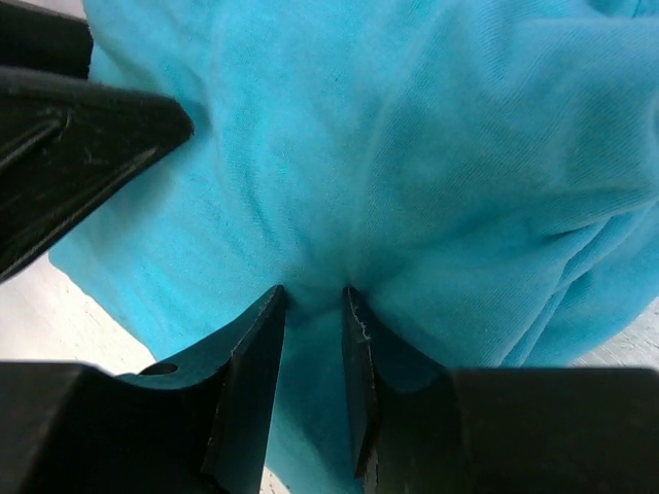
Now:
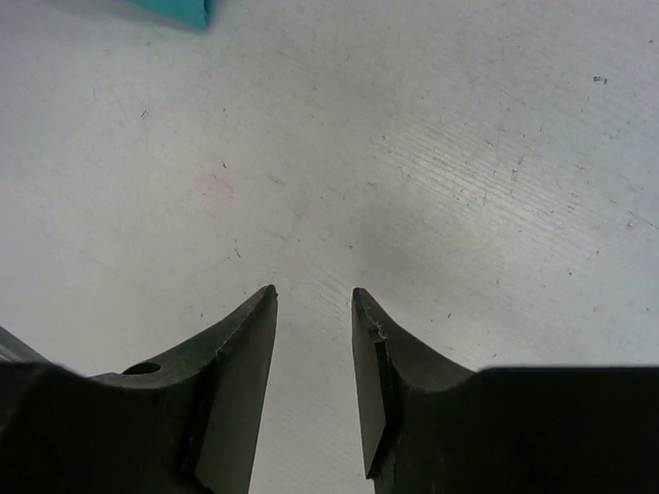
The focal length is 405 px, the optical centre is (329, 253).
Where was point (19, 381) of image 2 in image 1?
on the gripper
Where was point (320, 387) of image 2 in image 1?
out of view
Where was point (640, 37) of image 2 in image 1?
out of view
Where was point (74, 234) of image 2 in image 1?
hidden
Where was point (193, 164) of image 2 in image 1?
hidden
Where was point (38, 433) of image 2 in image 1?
on the gripper
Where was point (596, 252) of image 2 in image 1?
out of view
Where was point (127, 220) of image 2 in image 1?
hidden
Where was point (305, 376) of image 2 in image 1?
out of view
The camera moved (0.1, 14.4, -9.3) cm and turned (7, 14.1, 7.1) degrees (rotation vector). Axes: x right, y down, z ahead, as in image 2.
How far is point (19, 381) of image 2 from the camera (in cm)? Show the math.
Match in image 1: it moves with the camera, so can't triangulate
Estimated depth ≈ 3.3 cm
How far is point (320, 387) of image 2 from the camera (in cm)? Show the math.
Match in image 1: out of view, so can't triangulate
Estimated depth ≈ 26.1 cm
